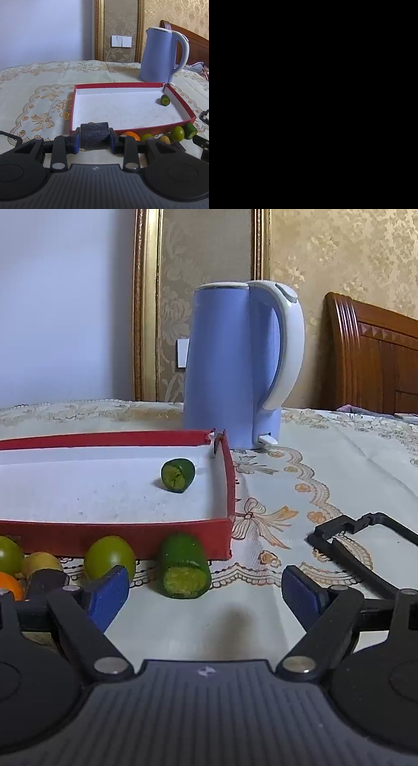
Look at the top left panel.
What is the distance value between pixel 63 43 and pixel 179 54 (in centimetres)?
108.0

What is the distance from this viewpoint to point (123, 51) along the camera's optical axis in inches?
36.89

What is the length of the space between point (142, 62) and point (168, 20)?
90.6 cm

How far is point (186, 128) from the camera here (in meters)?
0.252

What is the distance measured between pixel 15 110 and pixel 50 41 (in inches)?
29.00

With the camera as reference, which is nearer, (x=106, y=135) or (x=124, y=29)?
(x=106, y=135)

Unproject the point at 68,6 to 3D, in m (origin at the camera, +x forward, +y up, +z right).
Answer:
(0.696, 0.742, -0.257)

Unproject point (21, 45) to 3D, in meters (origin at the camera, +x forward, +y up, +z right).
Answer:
(0.748, 0.465, -0.657)

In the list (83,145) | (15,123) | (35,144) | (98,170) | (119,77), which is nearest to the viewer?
(98,170)

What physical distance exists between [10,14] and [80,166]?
114.3 cm

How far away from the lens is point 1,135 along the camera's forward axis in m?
0.219

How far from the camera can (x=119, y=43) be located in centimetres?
88.5

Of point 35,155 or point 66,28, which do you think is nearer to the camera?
point 35,155

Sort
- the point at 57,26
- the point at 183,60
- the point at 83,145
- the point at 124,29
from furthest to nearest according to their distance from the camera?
the point at 124,29, the point at 57,26, the point at 183,60, the point at 83,145

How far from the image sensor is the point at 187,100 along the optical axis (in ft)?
1.303

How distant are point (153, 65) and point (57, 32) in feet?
2.514

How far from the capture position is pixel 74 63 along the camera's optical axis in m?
0.643

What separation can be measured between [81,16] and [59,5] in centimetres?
20.7

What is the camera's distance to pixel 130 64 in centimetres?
67.9

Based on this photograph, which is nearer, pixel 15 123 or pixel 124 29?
pixel 15 123

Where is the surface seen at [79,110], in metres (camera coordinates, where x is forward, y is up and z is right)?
(0.323, -0.015, -0.066)

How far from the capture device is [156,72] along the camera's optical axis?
44.9 centimetres

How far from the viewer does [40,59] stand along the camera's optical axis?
866 millimetres
